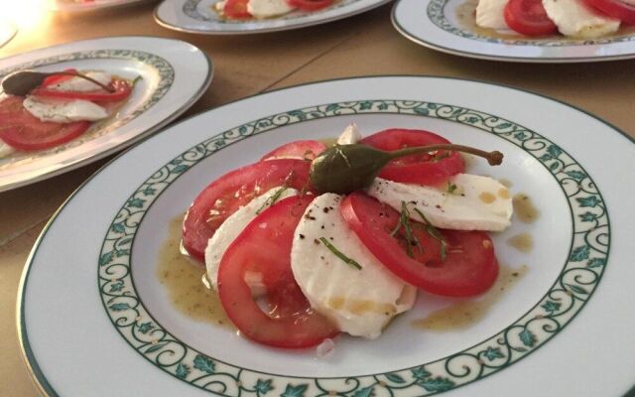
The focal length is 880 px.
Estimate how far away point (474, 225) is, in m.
0.34
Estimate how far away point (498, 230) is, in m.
0.35
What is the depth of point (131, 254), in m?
0.36
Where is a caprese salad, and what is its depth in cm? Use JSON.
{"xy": [345, 235], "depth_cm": 33.2}
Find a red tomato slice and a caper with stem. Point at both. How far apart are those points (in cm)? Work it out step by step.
Red tomato slice: pixel (427, 266), depth ~ 32.6 cm
Caper with stem: pixel (369, 164), depth ~ 34.1 cm
Offset in the image plane ~ 4.4 cm
Depth offset = 34.1 - 32.6 = 1.5 cm
Straight-line distance = sqrt(offset in the image plane**2 + depth offset**2) = sqrt(4.4**2 + 1.5**2) = 4.6 cm
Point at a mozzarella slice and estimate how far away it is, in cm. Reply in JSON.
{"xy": [341, 278], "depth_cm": 32.1}
